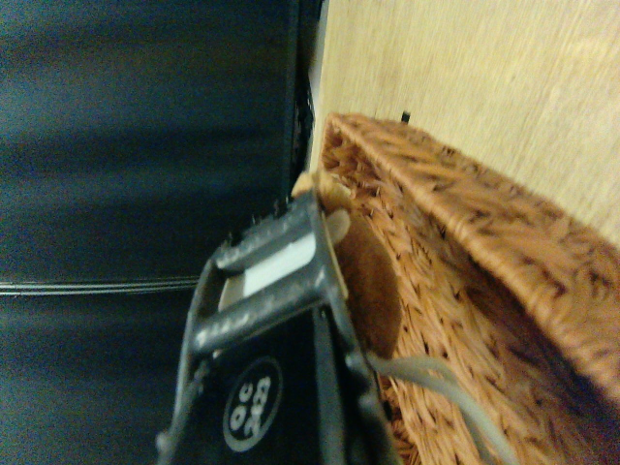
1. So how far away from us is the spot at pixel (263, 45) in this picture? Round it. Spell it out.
forty-five centimetres
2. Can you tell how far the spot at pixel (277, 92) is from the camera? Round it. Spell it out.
forty-eight centimetres
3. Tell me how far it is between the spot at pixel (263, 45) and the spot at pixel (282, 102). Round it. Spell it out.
nine centimetres
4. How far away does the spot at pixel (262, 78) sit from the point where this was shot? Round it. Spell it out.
forty-seven centimetres
